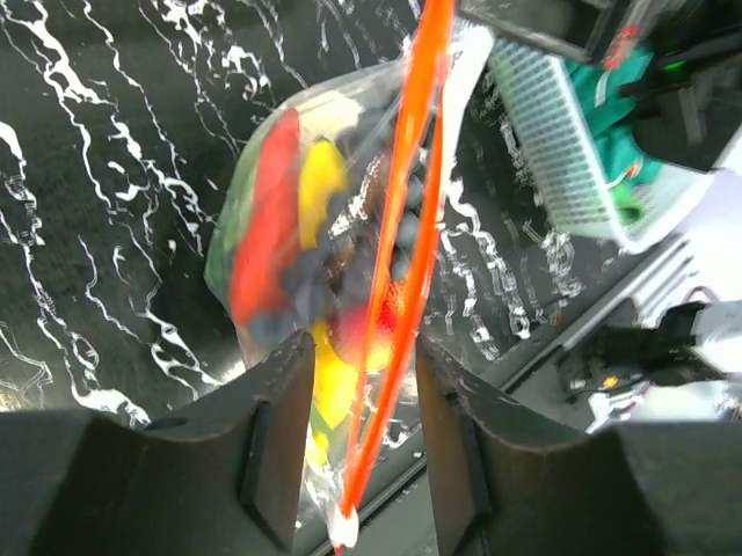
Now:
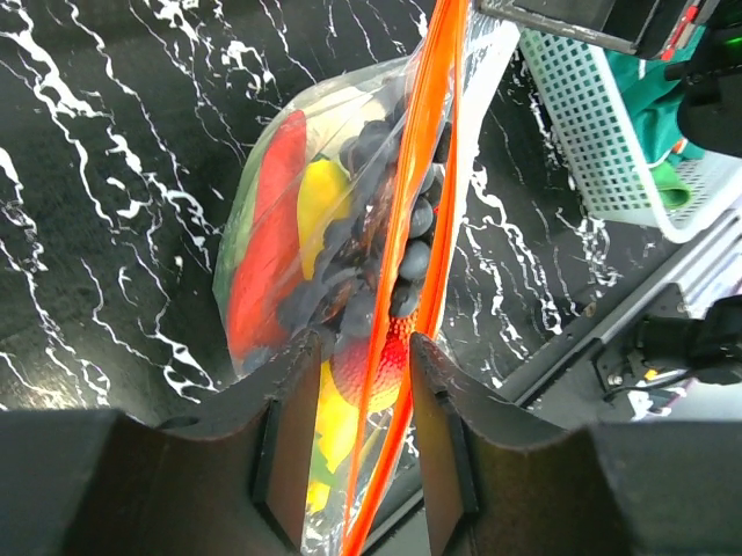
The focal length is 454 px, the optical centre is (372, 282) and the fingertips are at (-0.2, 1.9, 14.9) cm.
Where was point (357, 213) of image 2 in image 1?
[356, 185]
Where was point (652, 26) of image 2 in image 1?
[602, 38]
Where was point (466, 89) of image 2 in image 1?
[448, 77]
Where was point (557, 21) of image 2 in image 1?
[520, 28]
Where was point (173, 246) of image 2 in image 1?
[167, 230]
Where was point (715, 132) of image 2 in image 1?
[661, 142]
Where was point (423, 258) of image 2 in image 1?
[414, 229]
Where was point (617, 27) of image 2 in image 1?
[573, 37]
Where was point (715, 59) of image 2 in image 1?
[656, 79]
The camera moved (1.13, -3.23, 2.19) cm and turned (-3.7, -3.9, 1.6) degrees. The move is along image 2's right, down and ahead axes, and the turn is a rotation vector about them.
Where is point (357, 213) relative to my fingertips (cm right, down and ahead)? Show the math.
Same point in image 1: (356, 185)
Lens distortion: small
Without the rotation = (356, 185) rotated by (3.7, 3.9, -1.6) degrees = (384, 154)
Shift in y = 154 - 213 = -59 px
Pixels from centre = 154 - 282 = -128 px
Depth = (focal length * move down - pixels from centre * move ahead) / shift = (454 * (-3.23) - (-128) * 2.19) / (-59) = (-1466.42 - (-280.32)) / (-59) = -1186.1 / (-59) = 20.1 cm
Right of the camera = (x - centre x) * depth / focal length = (357 - 372) * 20.1 / 454 = -0.7 cm
Down from the camera = (y - centre y) * depth / focal length = (213 - 282) * 20.1 / 454 = -3.1 cm
From the fingertips = (right, down, depth) - fingertips = (-0.7, -3.1, 20.1) - (-0.2, 1.9, 14.9) = (-0.5, -5.0, 5.2) cm
Is that point where the fingertips would close? no
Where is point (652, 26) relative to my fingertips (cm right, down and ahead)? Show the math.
Same point in image 1: (602, 38)
Lens distortion: small
Without the rotation = (602, 38) rotated by (3.7, 3.9, -1.6) degrees = (644, -19)
Shift in y = -19 - 26 = -45 px
Pixels from centre = -19 - 282 = -301 px
Depth = (focal length * move down - pixels from centre * move ahead) / shift = (454 * (-3.23) - (-301) * 2.19) / (-45) = (-1466.42 - (-659.19)) / (-45) = -807.23 / (-45) = 17.9 cm
Right of the camera ~ 11.2 cm
Down from the camera ~ -10.2 cm
From the fingertips = (right, down, depth) - fingertips = (11.2, -10.2, 17.9) - (-0.2, 1.9, 14.9) = (11.4, -12.1, 3.0) cm
Is that point where the fingertips would close? no
